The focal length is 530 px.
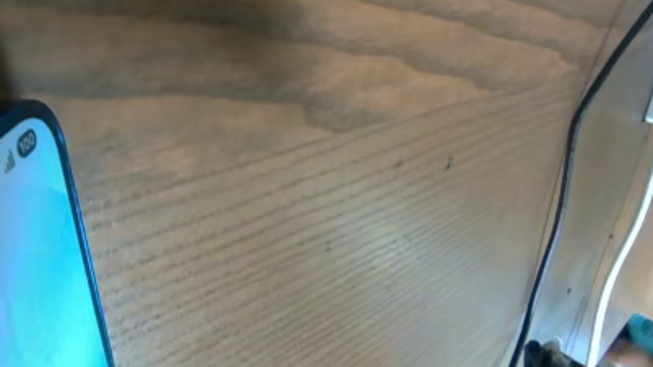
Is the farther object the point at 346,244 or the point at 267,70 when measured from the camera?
the point at 346,244

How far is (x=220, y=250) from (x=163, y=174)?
2.8 centimetres

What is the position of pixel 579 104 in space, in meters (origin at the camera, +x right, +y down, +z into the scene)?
(0.143, -0.045, 0.312)

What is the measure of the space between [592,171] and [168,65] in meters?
0.35

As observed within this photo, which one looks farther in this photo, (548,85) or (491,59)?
(548,85)

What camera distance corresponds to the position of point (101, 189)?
9.9 cm

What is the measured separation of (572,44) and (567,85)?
24 mm

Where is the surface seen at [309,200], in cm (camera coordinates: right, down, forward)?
(-0.5, 0.5, 14.9)

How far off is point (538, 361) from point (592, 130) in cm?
28.9

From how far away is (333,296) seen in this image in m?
0.18

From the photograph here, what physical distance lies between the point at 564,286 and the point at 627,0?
0.721 feet

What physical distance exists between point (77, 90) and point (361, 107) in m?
0.09

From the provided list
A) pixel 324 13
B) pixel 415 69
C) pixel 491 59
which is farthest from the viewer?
pixel 491 59

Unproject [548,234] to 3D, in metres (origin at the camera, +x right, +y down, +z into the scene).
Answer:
(0.141, 0.033, 0.349)

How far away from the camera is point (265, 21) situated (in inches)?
4.62

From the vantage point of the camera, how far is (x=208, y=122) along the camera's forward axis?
0.11 metres

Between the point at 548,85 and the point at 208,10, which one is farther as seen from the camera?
the point at 548,85

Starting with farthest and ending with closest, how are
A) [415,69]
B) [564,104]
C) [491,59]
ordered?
[564,104] → [491,59] → [415,69]

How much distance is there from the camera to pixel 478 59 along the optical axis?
20.0 centimetres

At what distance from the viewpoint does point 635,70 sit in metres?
0.39

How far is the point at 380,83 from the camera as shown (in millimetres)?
158

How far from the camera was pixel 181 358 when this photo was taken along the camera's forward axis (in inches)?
5.11

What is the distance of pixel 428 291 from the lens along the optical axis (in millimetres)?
232
